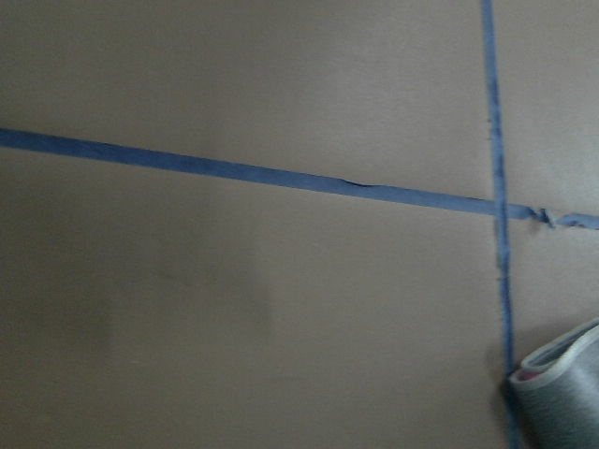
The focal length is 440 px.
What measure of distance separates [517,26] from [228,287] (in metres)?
0.29

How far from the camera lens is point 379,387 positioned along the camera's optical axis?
0.25m

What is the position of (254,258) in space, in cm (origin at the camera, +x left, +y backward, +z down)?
(2.6, -24.8, 1.8)

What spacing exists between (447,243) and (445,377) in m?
0.08

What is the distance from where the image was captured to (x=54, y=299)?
220mm

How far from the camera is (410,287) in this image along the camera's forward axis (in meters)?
0.27

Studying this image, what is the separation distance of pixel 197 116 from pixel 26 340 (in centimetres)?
14.8

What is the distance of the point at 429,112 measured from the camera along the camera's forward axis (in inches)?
11.65

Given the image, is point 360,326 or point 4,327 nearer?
point 4,327

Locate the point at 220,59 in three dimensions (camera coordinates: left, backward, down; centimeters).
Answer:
(4.9, -26.6, -10.3)

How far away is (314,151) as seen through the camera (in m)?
0.27

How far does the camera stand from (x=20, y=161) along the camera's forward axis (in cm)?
22.8

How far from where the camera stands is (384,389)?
9.90 inches

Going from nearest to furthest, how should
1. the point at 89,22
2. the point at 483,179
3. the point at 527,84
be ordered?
1. the point at 89,22
2. the point at 483,179
3. the point at 527,84

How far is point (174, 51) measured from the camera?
0.26 m

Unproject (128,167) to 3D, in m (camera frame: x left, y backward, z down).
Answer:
(0.095, -0.241, -0.033)

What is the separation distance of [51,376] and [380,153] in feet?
0.73

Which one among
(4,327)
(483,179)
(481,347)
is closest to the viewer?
(4,327)

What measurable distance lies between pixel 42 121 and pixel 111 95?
0.127 feet

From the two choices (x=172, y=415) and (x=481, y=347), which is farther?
(x=481, y=347)

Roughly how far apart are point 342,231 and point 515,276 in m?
0.12

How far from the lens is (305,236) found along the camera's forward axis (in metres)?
0.26

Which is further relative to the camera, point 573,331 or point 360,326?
point 573,331
